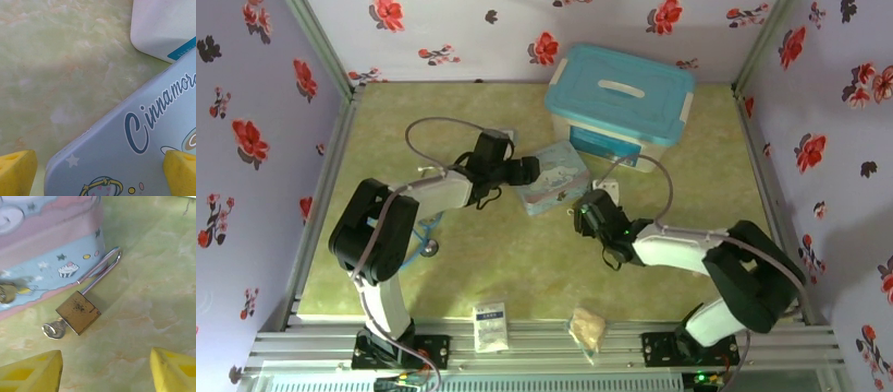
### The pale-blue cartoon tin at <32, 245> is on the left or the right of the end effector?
Left.

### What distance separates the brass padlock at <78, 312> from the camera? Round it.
About 13 cm.

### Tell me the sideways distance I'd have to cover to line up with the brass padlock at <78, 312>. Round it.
2 cm to the left.

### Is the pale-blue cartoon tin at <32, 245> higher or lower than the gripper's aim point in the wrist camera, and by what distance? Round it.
6 cm up.

